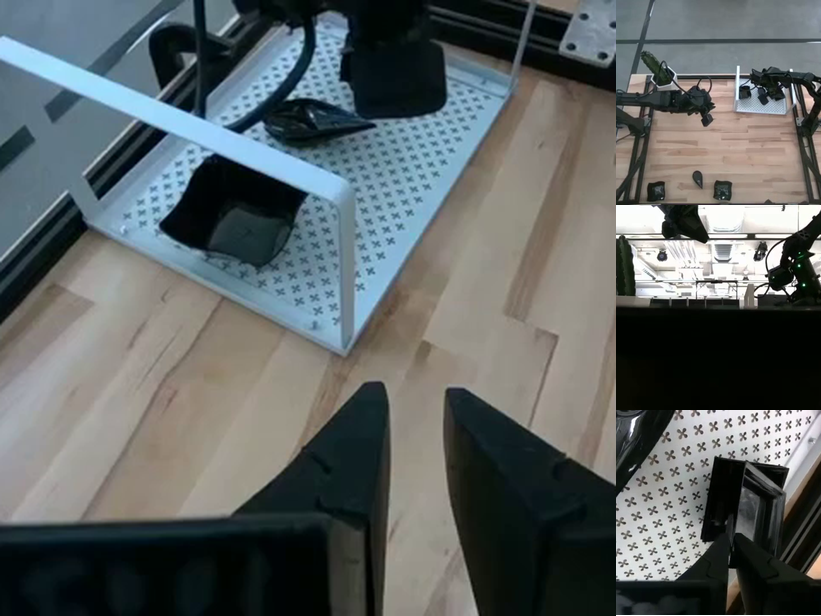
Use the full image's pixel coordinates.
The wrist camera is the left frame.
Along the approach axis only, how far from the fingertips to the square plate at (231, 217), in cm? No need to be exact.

32

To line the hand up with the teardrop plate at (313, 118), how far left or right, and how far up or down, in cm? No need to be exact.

left by 6, then up by 5

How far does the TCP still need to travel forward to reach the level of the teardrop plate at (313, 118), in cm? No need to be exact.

40

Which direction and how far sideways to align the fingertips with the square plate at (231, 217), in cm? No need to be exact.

left by 12

